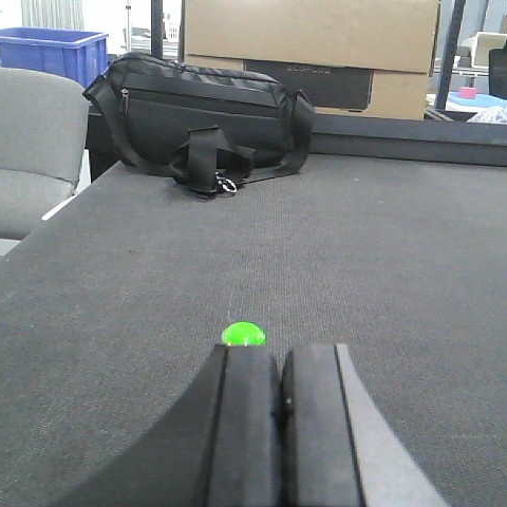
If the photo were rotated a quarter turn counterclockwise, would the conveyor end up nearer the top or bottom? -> Top.
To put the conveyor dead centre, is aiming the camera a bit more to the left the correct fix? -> No.
